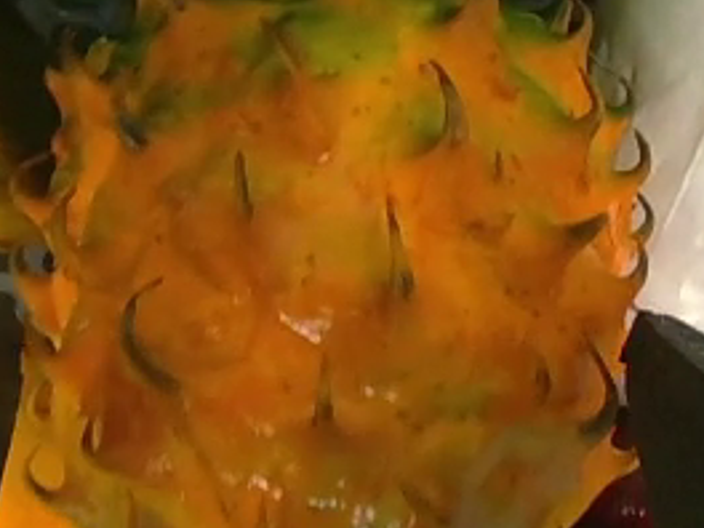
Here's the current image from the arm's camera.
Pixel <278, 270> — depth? 128 millimetres
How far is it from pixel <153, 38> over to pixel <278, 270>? 36 millimetres
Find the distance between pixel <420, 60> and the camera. 134 millimetres
